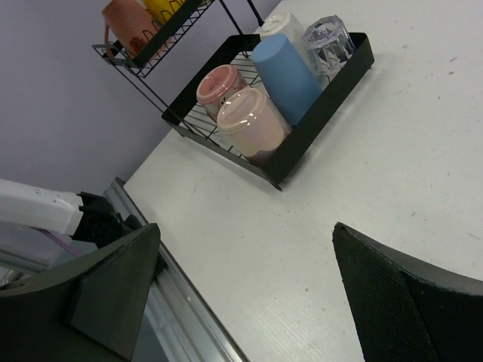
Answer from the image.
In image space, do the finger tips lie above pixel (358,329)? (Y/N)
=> Y
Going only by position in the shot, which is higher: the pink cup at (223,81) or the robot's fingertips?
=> the pink cup at (223,81)
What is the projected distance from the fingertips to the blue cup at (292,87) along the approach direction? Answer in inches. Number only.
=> 12.6
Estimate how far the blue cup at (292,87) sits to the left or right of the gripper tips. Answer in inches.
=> 2.7 right
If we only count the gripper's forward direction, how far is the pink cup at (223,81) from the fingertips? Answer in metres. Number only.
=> 0.350
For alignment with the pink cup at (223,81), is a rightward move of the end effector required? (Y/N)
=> N
